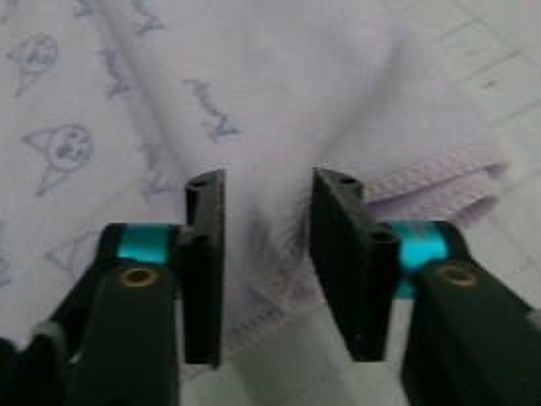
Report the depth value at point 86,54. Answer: 17.3 cm.
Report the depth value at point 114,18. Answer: 17.2 cm.
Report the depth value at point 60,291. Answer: 12.5 cm.
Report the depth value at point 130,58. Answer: 16.5 cm.
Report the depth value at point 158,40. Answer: 16.2 cm.
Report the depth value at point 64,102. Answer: 16.2 cm.
